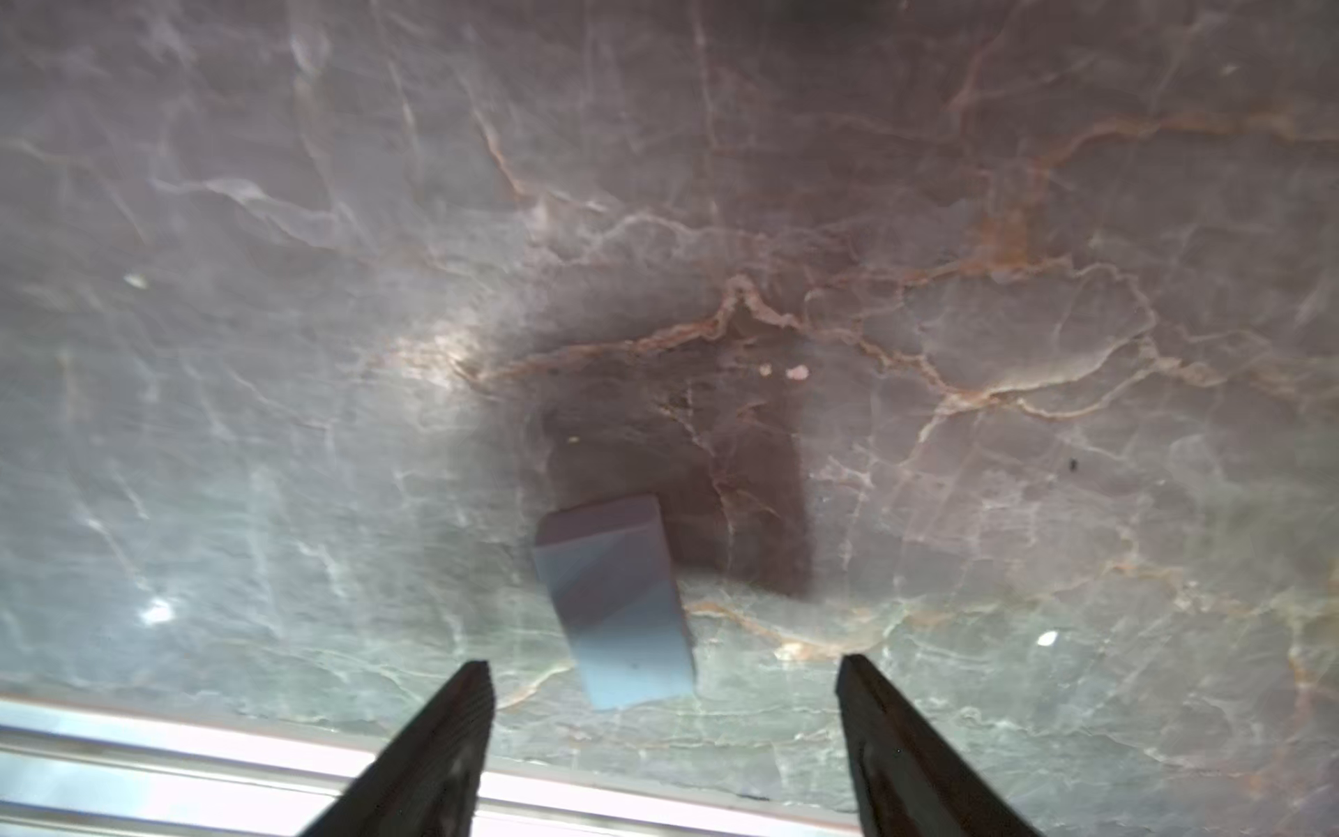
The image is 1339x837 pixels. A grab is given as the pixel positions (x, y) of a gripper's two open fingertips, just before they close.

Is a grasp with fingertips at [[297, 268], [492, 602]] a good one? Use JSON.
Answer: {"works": false, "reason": "misses"}

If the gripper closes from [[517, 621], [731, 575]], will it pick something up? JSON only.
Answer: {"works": true}

